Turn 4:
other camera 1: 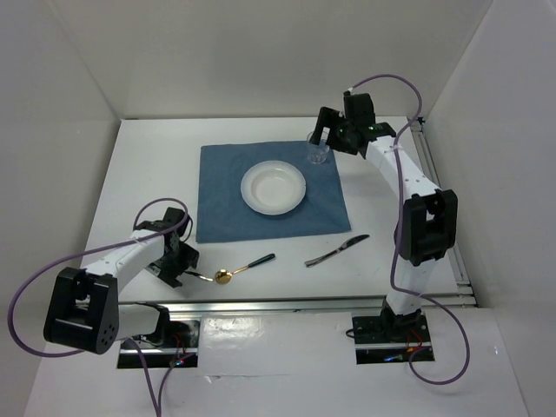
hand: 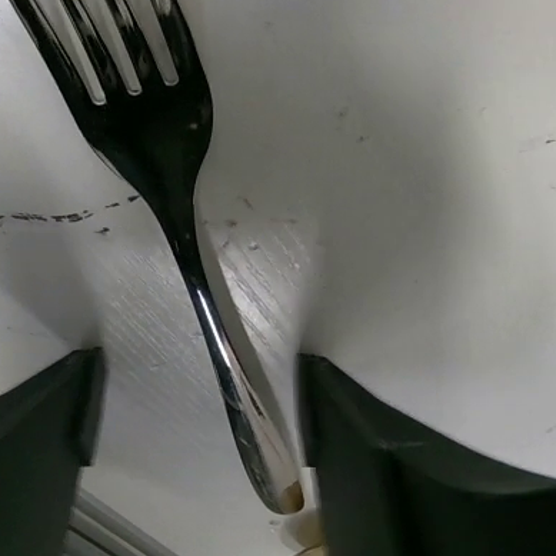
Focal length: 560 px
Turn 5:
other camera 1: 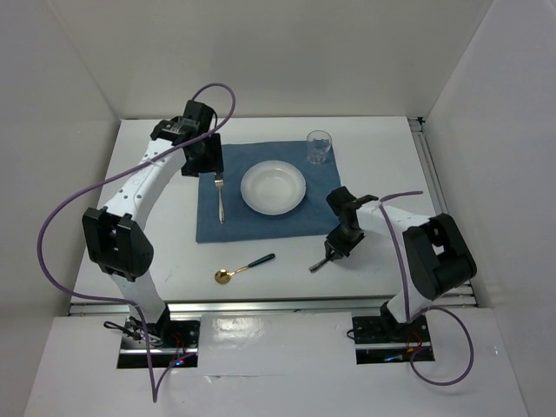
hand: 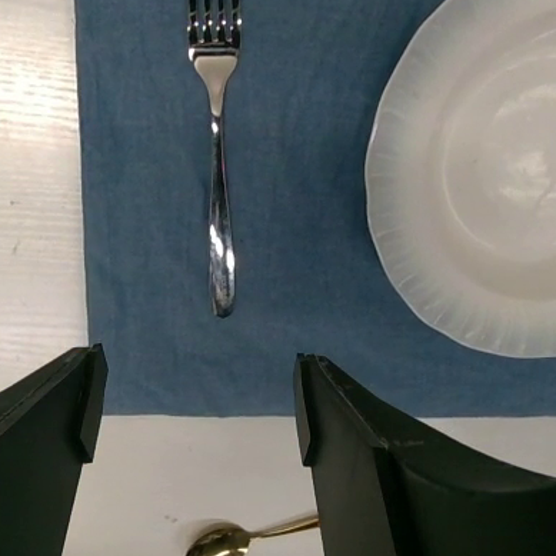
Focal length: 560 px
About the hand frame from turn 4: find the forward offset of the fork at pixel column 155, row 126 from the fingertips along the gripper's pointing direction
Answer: Approximately 0.5 inches.
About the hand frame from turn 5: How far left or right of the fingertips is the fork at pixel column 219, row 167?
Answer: Estimate: 0.2 inches to the right.
